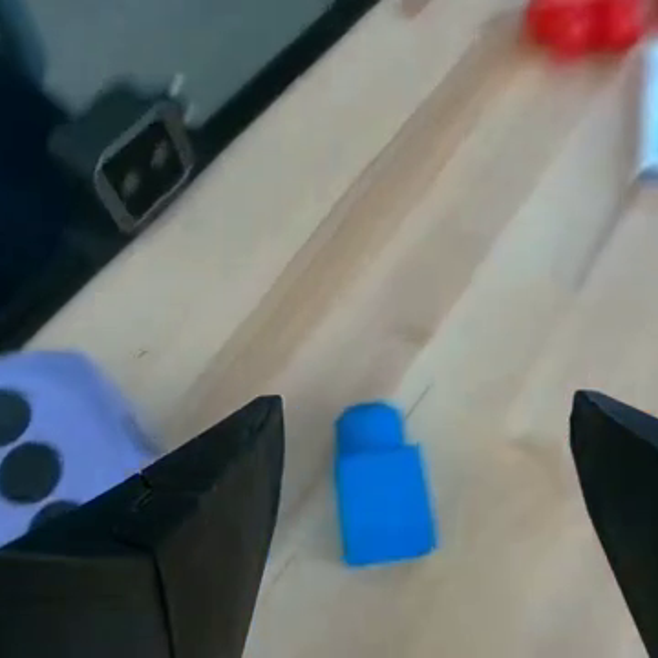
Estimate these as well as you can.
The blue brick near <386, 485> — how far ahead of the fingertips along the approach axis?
8.5 cm.
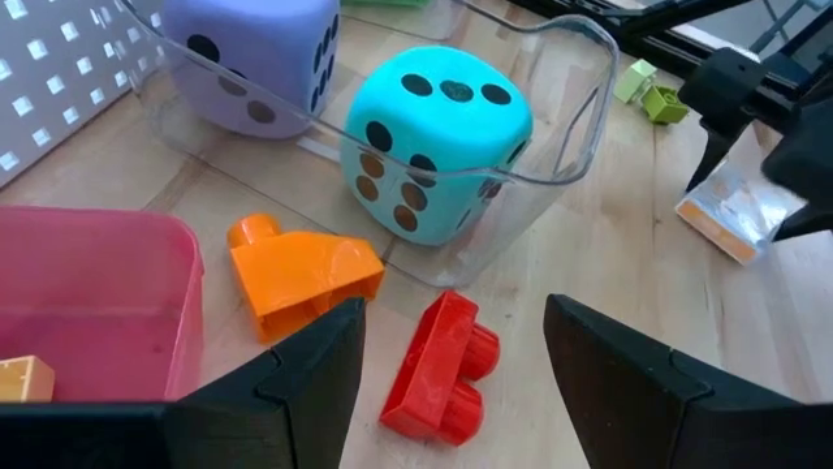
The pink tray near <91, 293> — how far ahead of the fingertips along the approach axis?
6.4 cm.
